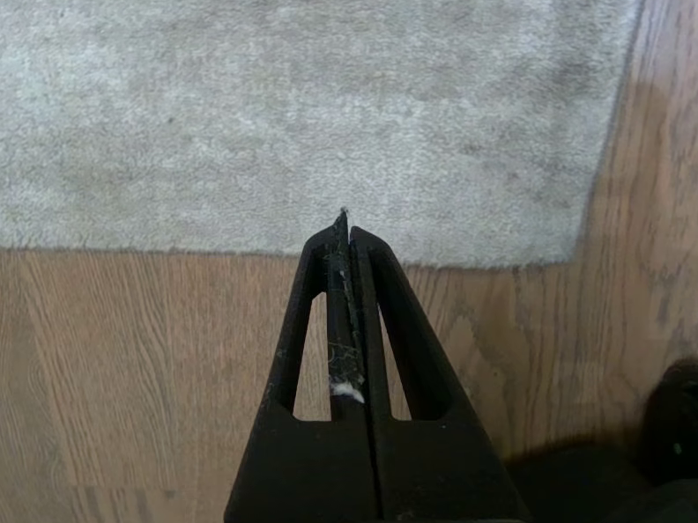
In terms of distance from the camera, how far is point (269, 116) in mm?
436

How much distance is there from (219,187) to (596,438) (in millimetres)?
439

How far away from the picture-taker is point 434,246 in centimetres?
46.3

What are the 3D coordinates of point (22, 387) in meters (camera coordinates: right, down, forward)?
(-0.324, 0.125, 0.534)

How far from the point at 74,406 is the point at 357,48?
1.406ft

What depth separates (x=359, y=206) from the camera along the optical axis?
0.46 metres

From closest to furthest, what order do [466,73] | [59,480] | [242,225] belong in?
[466,73] < [242,225] < [59,480]

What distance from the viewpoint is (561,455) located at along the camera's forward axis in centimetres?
57.0

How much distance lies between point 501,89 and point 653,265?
8.43 inches

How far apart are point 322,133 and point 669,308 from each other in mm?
344

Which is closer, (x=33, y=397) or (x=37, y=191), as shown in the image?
(x=37, y=191)

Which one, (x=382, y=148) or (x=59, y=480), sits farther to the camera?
(x=59, y=480)

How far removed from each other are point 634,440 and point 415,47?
1.441 ft

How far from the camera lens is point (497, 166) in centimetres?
44.4

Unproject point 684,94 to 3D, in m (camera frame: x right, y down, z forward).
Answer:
(0.251, -0.126, 0.454)

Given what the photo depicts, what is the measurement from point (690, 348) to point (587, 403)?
0.10 metres

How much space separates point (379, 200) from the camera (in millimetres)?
457

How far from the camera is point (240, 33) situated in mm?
412

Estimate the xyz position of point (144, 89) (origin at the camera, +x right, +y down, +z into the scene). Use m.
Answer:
(-0.156, -0.131, 0.423)

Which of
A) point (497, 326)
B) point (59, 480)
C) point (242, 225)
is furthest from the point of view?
point (59, 480)

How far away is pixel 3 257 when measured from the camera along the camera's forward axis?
18.83 inches

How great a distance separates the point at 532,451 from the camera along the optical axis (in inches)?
23.14

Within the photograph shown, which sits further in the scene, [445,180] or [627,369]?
[627,369]
